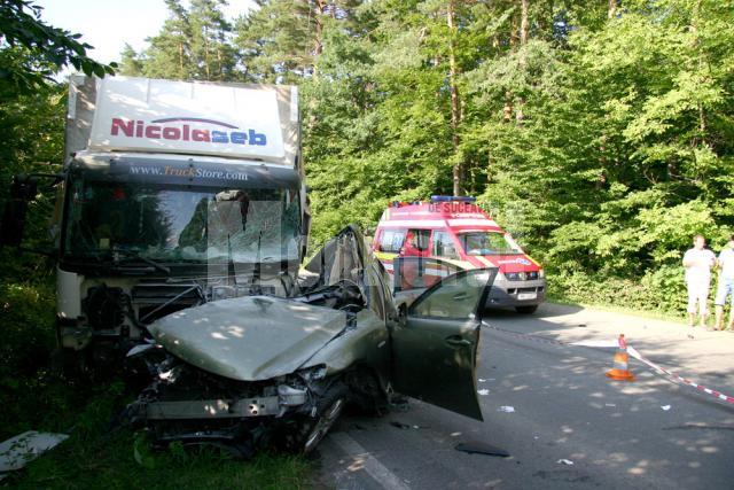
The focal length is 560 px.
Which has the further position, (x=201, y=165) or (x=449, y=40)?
(x=449, y=40)

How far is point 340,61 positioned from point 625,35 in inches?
751

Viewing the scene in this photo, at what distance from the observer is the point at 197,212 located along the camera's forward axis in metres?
5.86

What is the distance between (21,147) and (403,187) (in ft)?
68.4

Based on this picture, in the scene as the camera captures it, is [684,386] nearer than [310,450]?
No

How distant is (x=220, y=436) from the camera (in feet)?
12.9

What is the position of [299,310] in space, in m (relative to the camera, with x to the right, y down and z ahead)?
(-0.57, 0.55, 4.73)

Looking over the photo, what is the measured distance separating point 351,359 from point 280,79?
3583 centimetres

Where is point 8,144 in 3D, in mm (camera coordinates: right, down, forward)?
(-4553, -1282, 7086)

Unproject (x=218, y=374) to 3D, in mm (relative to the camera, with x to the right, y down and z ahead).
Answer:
(-1018, 888, 3822)

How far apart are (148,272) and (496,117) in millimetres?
19222

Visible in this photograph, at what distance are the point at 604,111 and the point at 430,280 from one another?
26.4 ft

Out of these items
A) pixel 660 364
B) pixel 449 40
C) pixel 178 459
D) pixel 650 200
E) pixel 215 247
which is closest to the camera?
pixel 178 459

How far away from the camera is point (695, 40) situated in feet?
41.6

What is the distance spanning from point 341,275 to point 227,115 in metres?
2.43

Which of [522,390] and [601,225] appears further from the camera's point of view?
[601,225]

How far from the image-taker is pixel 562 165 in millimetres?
16250

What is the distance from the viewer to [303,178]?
7523 mm

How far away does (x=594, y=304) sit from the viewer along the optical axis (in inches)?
563

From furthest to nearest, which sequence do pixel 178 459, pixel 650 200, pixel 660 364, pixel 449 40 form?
pixel 449 40 → pixel 650 200 → pixel 660 364 → pixel 178 459

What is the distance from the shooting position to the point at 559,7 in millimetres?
20531

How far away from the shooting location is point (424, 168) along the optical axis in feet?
80.9

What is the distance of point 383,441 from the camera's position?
4.84 m
